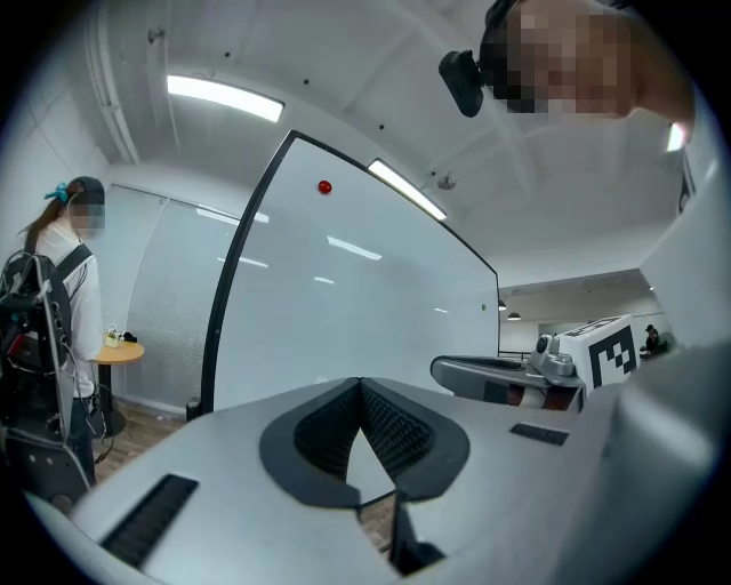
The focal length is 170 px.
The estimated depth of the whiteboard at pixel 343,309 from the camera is 12.9 in.
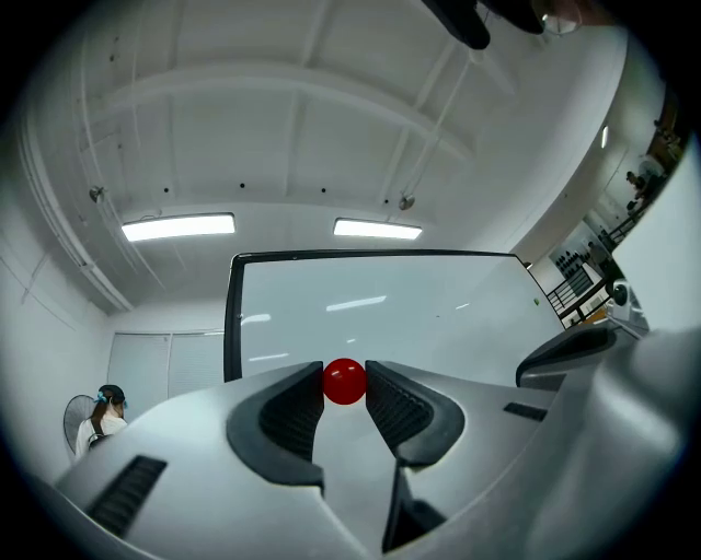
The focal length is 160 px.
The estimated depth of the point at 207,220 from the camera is 42.3 in.
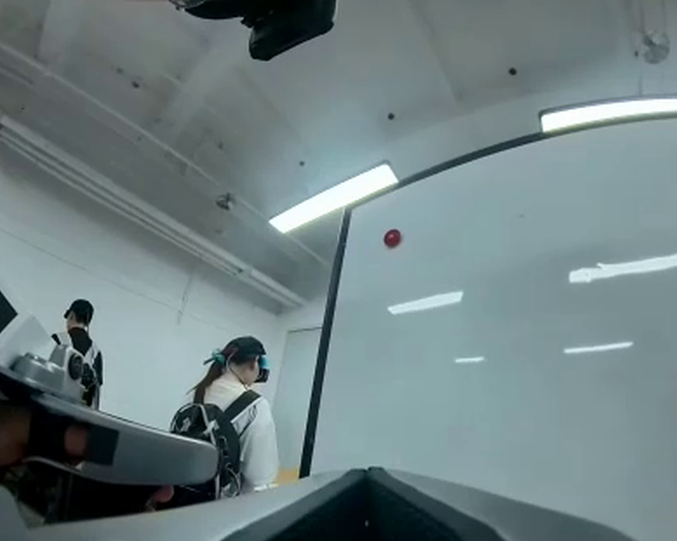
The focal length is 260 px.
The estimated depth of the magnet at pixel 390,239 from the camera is 16.9 in.
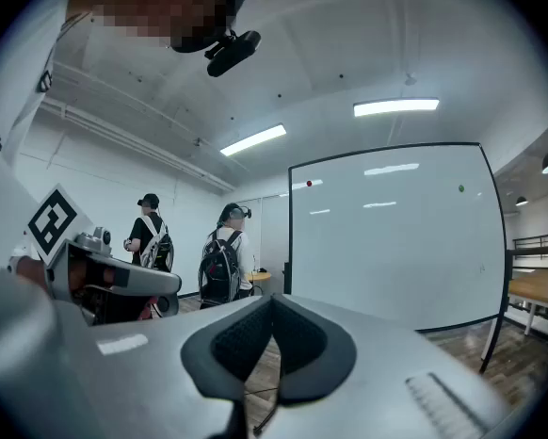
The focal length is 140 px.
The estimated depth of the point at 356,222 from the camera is 23.9 in.
